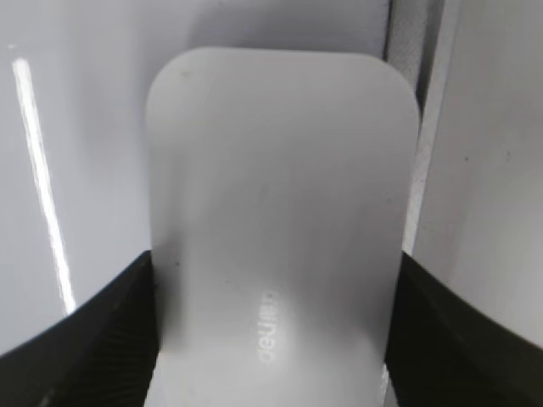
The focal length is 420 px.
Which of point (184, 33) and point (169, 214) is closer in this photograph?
point (169, 214)

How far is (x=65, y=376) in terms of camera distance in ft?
0.207

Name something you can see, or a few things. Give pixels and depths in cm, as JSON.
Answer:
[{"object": "eraser", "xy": [280, 153], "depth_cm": 9.5}]

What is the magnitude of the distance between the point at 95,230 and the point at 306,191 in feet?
0.303

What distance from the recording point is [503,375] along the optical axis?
0.208 feet

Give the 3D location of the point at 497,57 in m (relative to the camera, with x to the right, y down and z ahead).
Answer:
(0.065, -0.038, 0.122)

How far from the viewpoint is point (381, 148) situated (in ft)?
0.304

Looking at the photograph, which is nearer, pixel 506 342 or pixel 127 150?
pixel 506 342

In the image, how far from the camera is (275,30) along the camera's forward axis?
0.119 meters

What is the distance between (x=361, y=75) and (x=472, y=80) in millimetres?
55

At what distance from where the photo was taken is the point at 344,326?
106 millimetres

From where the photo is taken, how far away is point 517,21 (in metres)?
0.118

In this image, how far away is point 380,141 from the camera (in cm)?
9.2

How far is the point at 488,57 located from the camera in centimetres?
12.2

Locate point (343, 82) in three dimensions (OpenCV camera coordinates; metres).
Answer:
(0.015, -0.023, 0.089)

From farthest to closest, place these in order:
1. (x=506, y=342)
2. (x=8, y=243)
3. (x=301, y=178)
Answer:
(x=8, y=243), (x=301, y=178), (x=506, y=342)

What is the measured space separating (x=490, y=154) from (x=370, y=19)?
0.058 meters

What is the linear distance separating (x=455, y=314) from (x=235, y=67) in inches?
2.68
